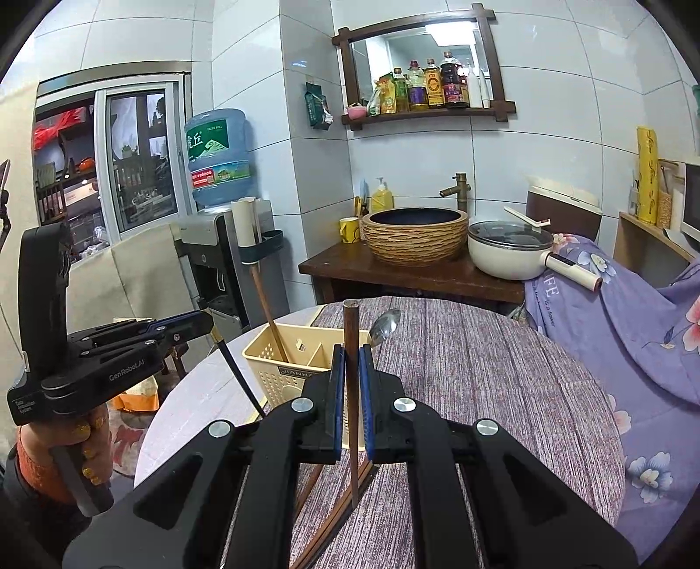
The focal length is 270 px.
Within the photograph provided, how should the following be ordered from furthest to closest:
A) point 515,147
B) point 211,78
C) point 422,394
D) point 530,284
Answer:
point 211,78 → point 515,147 → point 530,284 → point 422,394

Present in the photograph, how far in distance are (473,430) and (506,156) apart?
113.2 cm

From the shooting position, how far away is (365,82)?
101.5 centimetres

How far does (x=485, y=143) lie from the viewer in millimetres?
880

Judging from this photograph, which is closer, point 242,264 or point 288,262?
point 242,264

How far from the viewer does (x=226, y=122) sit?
2.625 ft

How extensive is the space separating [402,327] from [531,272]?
410 millimetres

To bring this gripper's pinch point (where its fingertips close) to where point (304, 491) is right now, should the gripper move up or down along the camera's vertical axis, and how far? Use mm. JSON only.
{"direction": "down", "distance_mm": 215}

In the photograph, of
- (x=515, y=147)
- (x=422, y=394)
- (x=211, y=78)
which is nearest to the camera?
(x=422, y=394)

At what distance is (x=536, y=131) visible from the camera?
2.440 ft

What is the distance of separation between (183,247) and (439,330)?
1.079 metres

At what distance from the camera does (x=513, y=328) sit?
1.611 feet

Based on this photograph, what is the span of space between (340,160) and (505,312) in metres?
0.939

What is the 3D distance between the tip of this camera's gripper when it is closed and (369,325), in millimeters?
457

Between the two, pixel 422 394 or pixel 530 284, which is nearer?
pixel 422 394

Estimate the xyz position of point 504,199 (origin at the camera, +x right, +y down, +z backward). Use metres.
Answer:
(0.633, -0.339, -0.936)

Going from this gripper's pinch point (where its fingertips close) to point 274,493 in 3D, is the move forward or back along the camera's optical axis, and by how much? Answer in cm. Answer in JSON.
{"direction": "back", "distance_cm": 8.6}

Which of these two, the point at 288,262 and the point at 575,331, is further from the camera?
the point at 288,262

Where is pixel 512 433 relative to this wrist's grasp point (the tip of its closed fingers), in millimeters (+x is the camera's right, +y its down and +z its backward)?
(223, 169, -148)

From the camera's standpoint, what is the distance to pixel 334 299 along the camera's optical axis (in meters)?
1.025

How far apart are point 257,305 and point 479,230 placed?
0.882m

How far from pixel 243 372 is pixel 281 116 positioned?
886 mm

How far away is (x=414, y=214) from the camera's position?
1067 millimetres

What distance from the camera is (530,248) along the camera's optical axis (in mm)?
592

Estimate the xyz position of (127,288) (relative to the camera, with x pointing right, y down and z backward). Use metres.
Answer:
(-0.906, 0.024, -0.828)

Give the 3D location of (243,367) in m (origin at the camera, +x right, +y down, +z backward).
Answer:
(-0.208, 0.166, -0.480)

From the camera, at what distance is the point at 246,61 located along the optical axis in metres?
0.804
